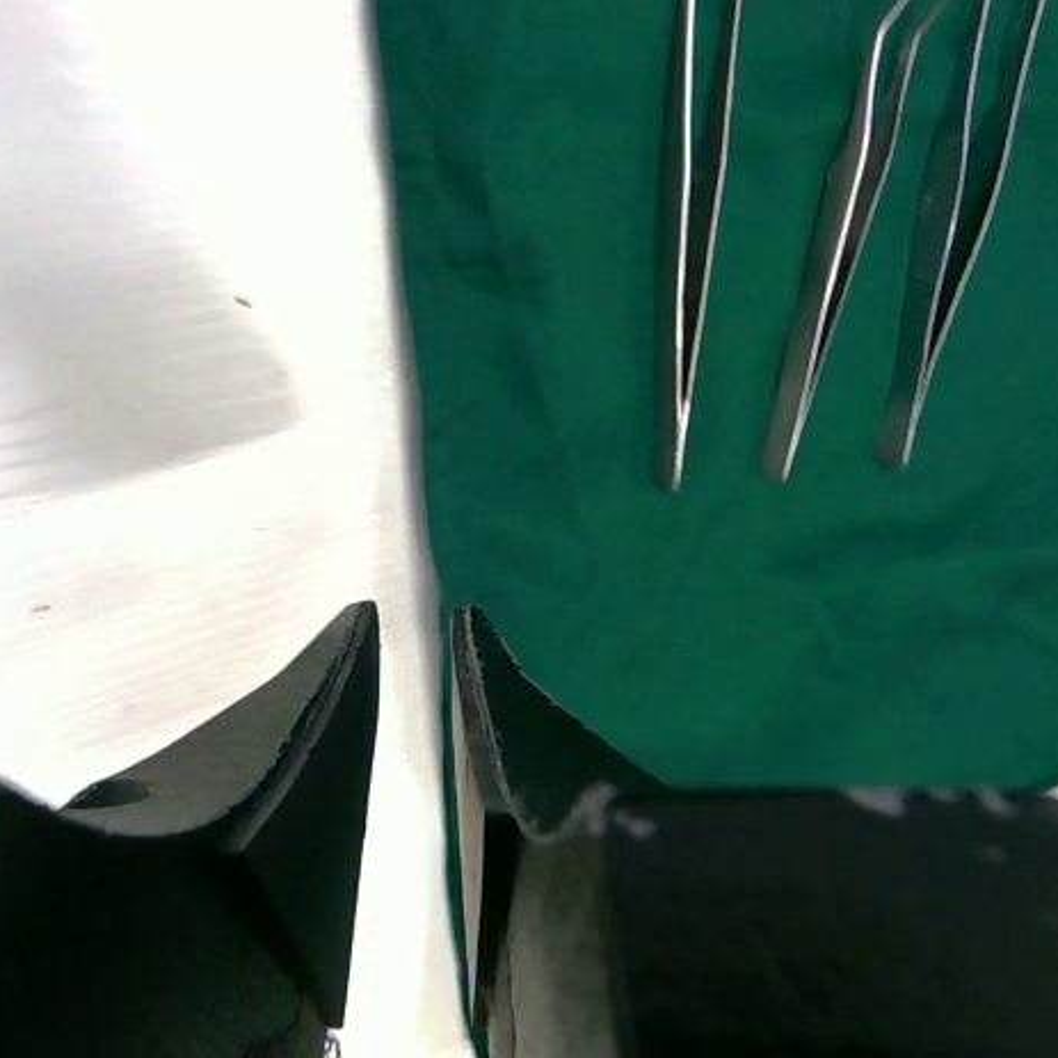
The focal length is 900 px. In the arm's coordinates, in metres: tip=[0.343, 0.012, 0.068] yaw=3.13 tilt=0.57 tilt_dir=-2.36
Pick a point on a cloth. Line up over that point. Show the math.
Cloth: pixel (963, 618)
Where the gripper would land: (322, 486)
Gap right in the image ≈ 0.223 m
Gap up in the image ≈ -0.093 m
Image right, in the arm's axes = (cos(yaw), sin(yaw)) = (cos(3.13), sin(3.13)) = (-1.000, 0.012)
Image up, in the arm's axes = (-sin(yaw), cos(yaw)) = (-0.012, -1.000)
Move = gap right × image right + gap up × image up = 0.223 × (-1.000, 0.012) + (-0.093) × (-0.012, -1.000) = (-0.222, 0.096) m
Goal = tip + move = (0.343, 0.012) + (-0.222, 0.096) = (0.121, 0.108) m
Distance to move = √((-0.222)² + 0.096²) = 0.242 m
Lined up to begin with (within 0.02 m)? 0.242 ≥ 0.02, so no
